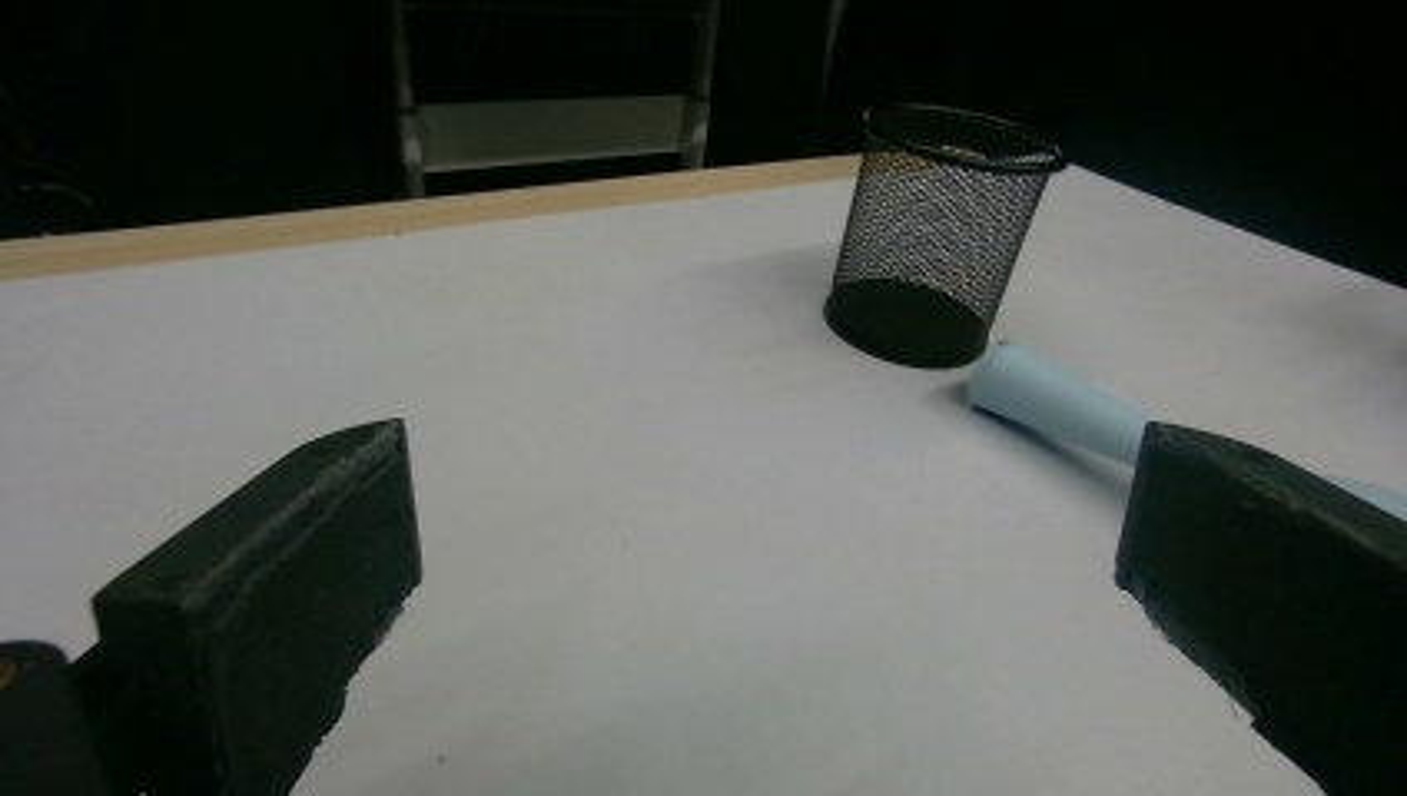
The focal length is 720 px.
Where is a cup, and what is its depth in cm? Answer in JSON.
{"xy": [960, 167], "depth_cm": 28.3}
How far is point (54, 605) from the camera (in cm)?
19.3
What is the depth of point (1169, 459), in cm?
8.1
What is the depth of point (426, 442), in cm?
26.1
